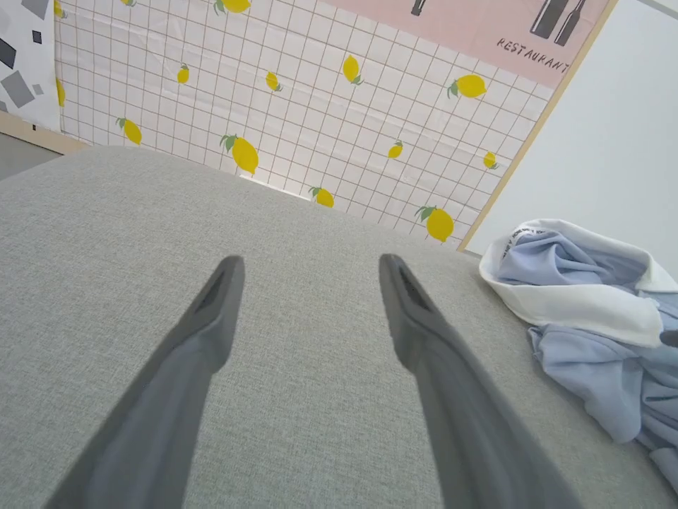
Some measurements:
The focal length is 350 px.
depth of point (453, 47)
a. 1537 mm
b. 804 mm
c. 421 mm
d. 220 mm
b
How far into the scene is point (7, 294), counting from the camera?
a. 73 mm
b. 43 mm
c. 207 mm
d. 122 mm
c
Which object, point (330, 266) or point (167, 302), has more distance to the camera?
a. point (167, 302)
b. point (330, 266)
b
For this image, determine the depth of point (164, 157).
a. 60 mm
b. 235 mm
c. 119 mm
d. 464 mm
d
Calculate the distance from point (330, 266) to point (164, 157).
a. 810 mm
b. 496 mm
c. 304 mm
c
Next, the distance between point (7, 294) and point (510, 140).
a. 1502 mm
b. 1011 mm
b
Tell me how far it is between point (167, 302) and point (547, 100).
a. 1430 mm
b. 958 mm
b
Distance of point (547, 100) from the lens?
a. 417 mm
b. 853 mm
b
